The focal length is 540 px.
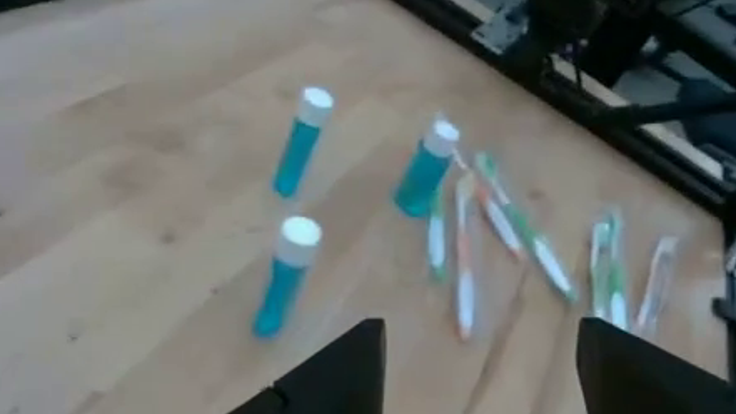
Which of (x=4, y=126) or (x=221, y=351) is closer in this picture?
(x=221, y=351)

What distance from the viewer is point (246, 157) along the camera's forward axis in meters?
0.471

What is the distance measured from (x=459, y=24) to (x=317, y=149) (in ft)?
1.237

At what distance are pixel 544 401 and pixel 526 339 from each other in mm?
55

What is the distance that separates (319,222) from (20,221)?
19.8 cm

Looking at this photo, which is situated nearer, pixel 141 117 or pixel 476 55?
pixel 141 117

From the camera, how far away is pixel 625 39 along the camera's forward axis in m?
1.192

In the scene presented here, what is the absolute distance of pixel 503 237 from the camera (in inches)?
20.14

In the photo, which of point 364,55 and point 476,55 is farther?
point 476,55

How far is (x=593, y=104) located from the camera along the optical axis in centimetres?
74.4

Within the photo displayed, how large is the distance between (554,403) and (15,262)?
1.243ft

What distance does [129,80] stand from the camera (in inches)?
19.12

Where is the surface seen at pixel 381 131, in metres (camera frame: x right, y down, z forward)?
(0.015, -0.077, 0.563)

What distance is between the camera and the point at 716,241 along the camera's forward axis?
66.2 centimetres

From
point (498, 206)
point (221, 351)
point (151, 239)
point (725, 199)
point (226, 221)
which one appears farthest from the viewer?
point (725, 199)

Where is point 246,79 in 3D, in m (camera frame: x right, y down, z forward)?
(-0.114, -0.121, 0.543)

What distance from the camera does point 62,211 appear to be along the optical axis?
37.9cm

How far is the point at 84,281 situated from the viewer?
0.351m

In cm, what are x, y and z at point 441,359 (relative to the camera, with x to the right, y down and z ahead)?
(5.5, 11.4, 39.5)

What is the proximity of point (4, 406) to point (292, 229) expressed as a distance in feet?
0.557

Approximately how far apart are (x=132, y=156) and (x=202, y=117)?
0.075 meters

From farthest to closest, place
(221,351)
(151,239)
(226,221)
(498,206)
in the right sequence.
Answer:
(498,206) > (226,221) > (151,239) > (221,351)

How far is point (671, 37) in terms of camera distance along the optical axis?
1137mm
